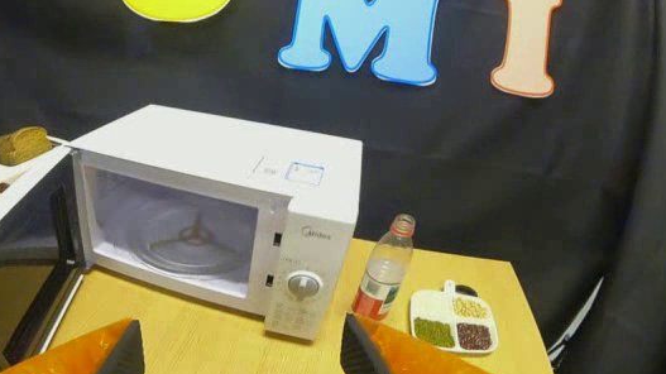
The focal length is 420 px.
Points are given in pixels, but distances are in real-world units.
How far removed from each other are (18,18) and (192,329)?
901mm

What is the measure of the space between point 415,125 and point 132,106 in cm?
64.9

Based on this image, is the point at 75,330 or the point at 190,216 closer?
the point at 75,330

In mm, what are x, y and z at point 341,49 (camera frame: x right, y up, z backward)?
(28, 321, -802)

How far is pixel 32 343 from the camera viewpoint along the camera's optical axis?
337 millimetres

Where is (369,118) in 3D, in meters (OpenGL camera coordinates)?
(0.082, 0.164, -0.854)

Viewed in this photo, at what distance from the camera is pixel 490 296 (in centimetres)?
72.3

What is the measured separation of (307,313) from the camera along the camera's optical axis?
0.513 metres

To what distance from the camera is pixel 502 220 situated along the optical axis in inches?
36.46

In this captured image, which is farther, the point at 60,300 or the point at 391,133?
the point at 391,133

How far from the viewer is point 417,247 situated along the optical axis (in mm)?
952

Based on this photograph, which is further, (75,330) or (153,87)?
(153,87)

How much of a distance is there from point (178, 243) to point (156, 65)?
0.506 m

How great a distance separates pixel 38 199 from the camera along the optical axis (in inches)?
14.75

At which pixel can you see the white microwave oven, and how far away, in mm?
[214, 225], 564 mm

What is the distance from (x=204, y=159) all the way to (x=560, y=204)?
2.802 feet

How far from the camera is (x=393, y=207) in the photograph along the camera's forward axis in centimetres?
92.1

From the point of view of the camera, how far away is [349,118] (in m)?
0.855
